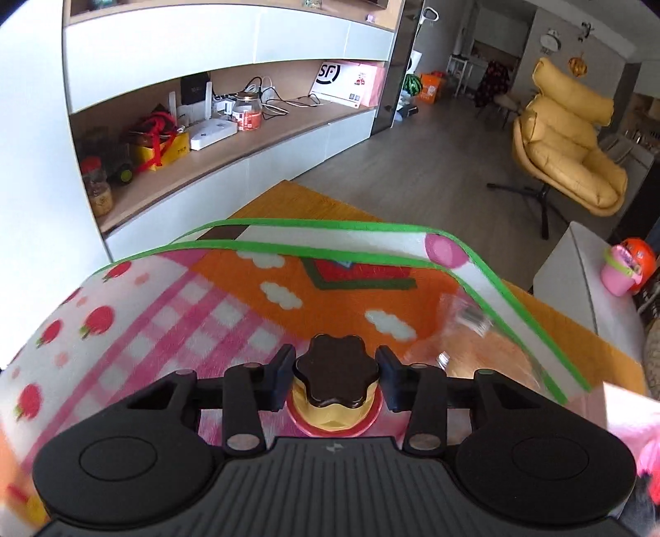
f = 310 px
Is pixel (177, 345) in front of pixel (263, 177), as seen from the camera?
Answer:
yes
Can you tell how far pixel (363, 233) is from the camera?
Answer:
28.3 centimetres
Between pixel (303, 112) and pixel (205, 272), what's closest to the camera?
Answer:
pixel (205, 272)
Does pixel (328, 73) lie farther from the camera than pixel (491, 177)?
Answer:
no
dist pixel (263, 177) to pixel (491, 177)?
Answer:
158.5 centimetres
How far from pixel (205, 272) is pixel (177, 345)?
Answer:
6.3 centimetres
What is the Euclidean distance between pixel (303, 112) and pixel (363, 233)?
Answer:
128.9 centimetres
